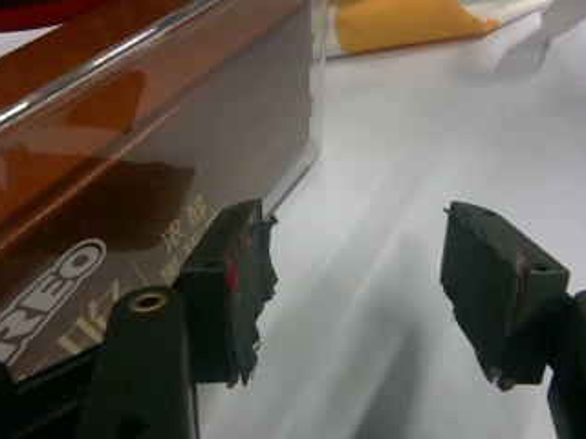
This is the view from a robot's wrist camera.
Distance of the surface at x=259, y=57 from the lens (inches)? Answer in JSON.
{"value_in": 4.0}
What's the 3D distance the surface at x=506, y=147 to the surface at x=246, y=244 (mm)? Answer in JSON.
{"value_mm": 133}
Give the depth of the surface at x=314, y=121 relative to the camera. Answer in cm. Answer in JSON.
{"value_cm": 14.4}
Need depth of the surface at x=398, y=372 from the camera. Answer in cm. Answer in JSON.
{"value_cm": 10.7}
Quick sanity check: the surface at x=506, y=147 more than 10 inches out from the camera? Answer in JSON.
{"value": false}
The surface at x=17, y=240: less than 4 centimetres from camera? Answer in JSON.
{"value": false}
